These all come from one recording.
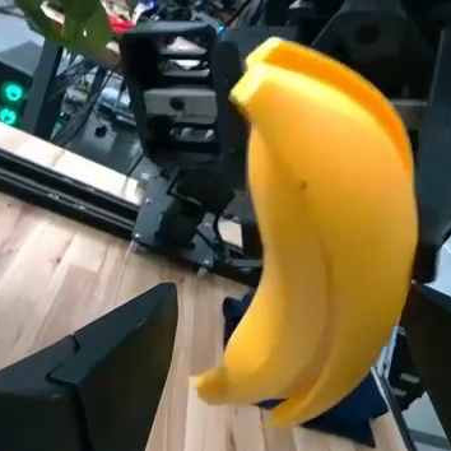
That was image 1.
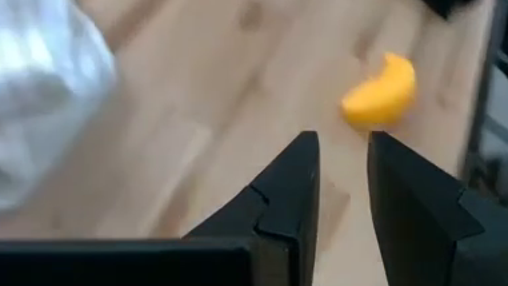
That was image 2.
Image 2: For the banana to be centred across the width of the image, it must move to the left.
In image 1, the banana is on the right.
